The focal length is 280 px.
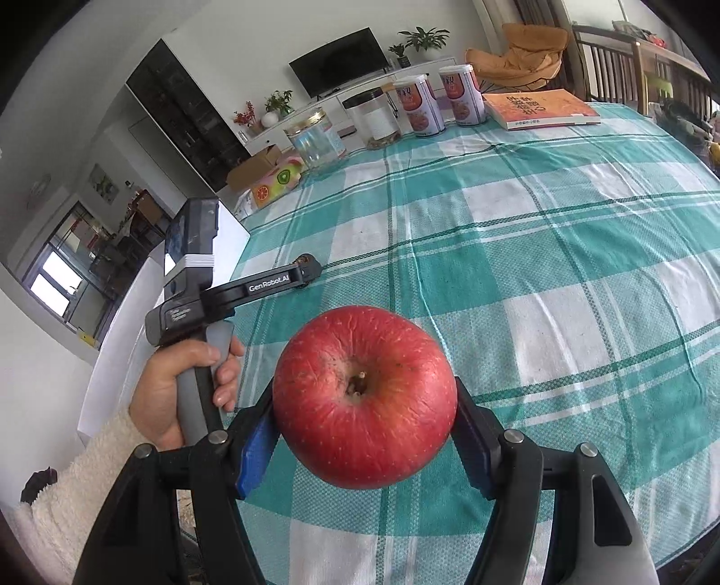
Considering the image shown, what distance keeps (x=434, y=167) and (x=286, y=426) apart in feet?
1.285

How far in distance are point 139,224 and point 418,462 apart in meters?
4.609

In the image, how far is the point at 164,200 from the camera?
10.407ft

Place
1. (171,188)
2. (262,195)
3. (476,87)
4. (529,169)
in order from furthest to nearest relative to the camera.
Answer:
(171,188) → (262,195) → (476,87) → (529,169)

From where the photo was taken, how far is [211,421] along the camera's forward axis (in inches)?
6.75

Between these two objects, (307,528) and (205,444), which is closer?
(205,444)

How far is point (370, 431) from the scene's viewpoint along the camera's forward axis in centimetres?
7.7

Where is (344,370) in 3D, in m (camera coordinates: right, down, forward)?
(-0.006, 0.020, 0.090)

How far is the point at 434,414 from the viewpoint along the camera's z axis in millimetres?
82

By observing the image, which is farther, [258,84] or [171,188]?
[171,188]

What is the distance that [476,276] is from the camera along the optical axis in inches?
9.12

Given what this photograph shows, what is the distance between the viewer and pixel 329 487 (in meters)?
0.178

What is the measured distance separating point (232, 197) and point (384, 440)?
329.6cm

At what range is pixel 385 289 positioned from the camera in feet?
0.877

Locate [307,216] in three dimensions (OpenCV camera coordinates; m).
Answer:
(-0.094, -0.152, 0.428)

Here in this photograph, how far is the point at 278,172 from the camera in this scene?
52.0cm

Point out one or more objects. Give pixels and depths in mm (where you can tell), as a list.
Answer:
- brown fruit (306, 258)
- red apple (365, 396): 85 mm

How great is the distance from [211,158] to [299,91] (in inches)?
52.37
